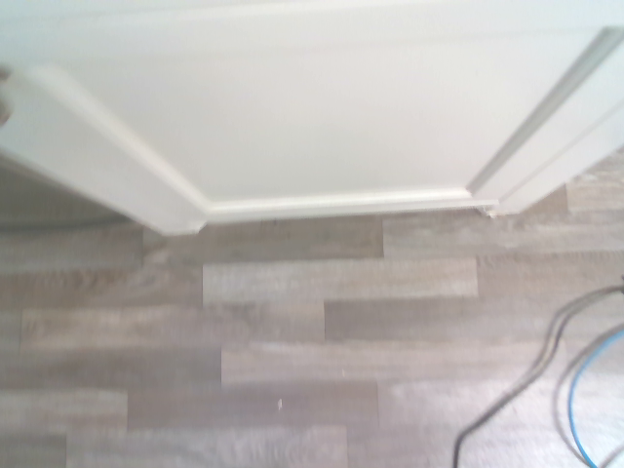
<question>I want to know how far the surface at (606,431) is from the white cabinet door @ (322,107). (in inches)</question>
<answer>Just about 29.3 in.</answer>
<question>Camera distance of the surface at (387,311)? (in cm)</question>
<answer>Depth: 95.3 cm.</answer>
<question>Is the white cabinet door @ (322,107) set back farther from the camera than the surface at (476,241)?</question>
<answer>No</answer>
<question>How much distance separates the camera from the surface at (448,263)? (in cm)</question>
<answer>I'd say 95.9 cm.</answer>
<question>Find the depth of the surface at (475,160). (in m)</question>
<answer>About 0.671 m.</answer>
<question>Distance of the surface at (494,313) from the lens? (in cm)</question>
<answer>94.6 cm or so.</answer>
